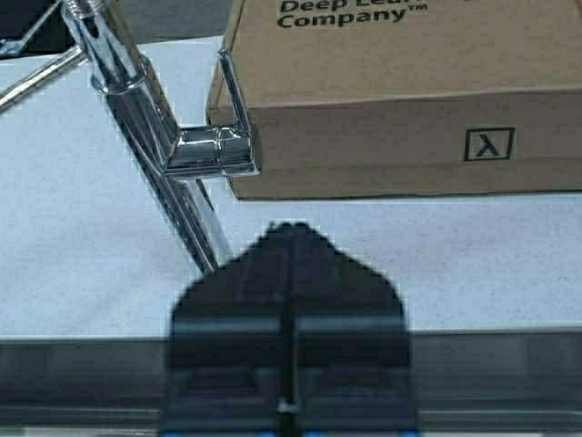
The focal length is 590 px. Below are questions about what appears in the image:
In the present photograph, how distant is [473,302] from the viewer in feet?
1.667

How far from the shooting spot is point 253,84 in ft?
1.754

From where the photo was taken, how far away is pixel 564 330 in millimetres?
485

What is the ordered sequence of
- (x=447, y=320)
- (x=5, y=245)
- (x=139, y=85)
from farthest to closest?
(x=5, y=245)
(x=447, y=320)
(x=139, y=85)

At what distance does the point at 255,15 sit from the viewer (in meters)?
0.608

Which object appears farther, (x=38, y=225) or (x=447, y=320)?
(x=38, y=225)

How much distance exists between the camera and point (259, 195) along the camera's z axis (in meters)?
0.605

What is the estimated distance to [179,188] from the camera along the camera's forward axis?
0.423 metres

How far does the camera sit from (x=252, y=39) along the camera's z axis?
581mm

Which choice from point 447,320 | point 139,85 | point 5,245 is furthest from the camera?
point 5,245

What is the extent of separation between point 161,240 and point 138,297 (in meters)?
0.066

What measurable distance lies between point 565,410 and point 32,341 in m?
0.520

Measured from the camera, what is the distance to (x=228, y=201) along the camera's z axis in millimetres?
620

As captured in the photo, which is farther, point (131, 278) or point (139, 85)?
point (131, 278)

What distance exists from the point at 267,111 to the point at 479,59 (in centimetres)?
19.2

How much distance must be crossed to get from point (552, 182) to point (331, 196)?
8.44 inches

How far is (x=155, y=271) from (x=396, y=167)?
257 mm

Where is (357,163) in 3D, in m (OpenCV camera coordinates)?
(0.039, -0.039, 0.557)

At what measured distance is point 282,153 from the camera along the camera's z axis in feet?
1.819

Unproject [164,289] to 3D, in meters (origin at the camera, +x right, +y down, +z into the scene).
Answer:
(-0.147, 0.082, 0.562)

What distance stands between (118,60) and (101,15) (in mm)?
29

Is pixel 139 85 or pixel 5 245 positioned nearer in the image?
pixel 139 85

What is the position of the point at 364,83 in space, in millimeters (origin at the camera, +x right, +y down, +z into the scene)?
(42, -107, 513)
